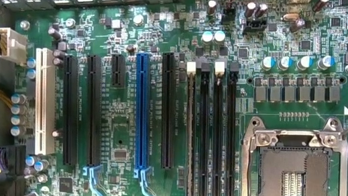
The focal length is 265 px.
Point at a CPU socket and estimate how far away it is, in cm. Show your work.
Position in the image: (293, 185)
Edge pixels: (241, 186), (347, 188)
Span in the image = √((347 − 241)² + (188 − 186)²) = 106 px
Actual span ≈ 7.8 cm
Depth = focal length × actual span ÷ span in the image = 265 × 7.8 ÷ 106 = 19.5 cm
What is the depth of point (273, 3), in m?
0.202
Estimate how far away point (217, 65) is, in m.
0.190
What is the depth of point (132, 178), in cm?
21.8
